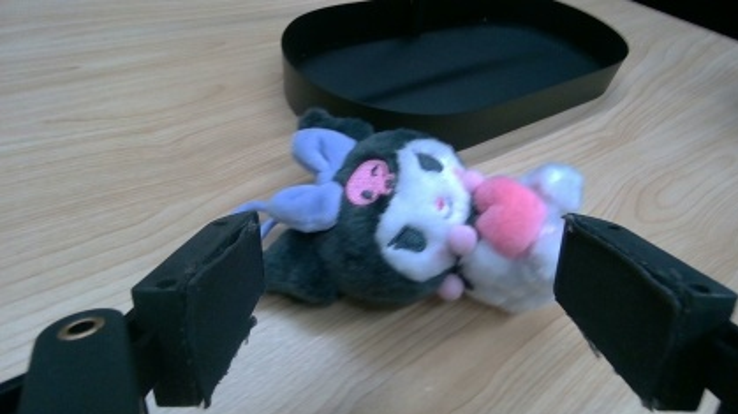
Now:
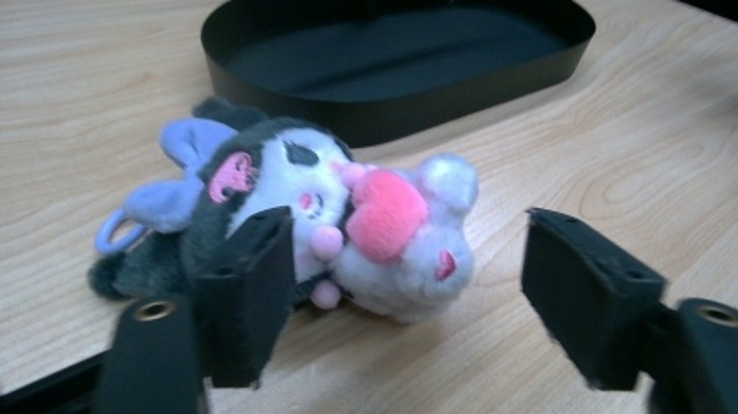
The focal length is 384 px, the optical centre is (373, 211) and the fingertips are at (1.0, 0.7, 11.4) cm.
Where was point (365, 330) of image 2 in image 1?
[474, 320]
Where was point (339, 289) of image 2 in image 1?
[463, 282]
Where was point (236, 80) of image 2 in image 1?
[315, 91]
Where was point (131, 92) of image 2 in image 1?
[211, 102]
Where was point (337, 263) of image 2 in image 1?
[471, 258]
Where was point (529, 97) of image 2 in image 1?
[571, 111]
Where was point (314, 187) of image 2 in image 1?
[445, 191]
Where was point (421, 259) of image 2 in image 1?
[549, 253]
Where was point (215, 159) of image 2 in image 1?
[347, 166]
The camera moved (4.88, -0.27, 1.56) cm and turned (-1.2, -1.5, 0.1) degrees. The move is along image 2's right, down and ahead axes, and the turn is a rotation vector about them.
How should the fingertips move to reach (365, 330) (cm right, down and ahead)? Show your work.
Same point in image 1: (474, 320)
Lens distortion: small
Corrected for the turn = (474, 320) rotated by (1.2, 1.5, -0.1) degrees = (484, 312)
Parallax in x = 484 − 365 = 119 px
Pixels from centre = 484 − 373 = 111 px
Depth = (focal length × move right − pixels from centre × move ahead) ÷ parallax = (384 × 4.88 − 111 × 1.56) ÷ 119 = (1873.92 − 173.16) ÷ 119 = 1700.76 ÷ 119 = 14.3 cm
Right of the camera = (x − centre x) × depth ÷ focal length = (365 − 373) × 14.3 ÷ 384 = -0.3 cm
Down from the camera = (y − centre y) × depth ÷ focal length = (330 − 211) × 14.3 ÷ 384 = 4.4 cm
From the fingertips = (right, down, depth) − fingertips = (-0.3, 4.4, 14.3) − (1.0, 0.7, 11.4) = (-1.3, 3.7, 2.9) cm
Between the fingers? no
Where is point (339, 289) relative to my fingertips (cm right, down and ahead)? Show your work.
Same point in image 1: (463, 282)
Lens distortion: small
Corrected for the turn = (463, 282) rotated by (1.2, 1.5, -0.1) degrees = (473, 274)
Parallax in x = 473 − 339 = 134 px
Pixels from centre = 473 − 373 = 100 px
Depth = (focal length × move right − pixels from centre × move ahead) ÷ parallax = (384 × 4.88 − 100 × 1.56) ÷ 134 = (1873.92 − 156) ÷ 134 = 1717.92 ÷ 134 = 12.8 cm
Right of the camera = (x − centre x) × depth ÷ focal length = (339 − 373) × 12.8 ÷ 384 = -1.1 cm
Down from the camera = (y − centre y) × depth ÷ focal length = (289 − 211) × 12.8 ÷ 384 = 2.6 cm
From the fingertips = (right, down, depth) − fingertips = (-1.1, 2.6, 12.8) − (1.0, 0.7, 11.4) = (-2.1, 1.9, 1.4) cm
Between the fingers? no
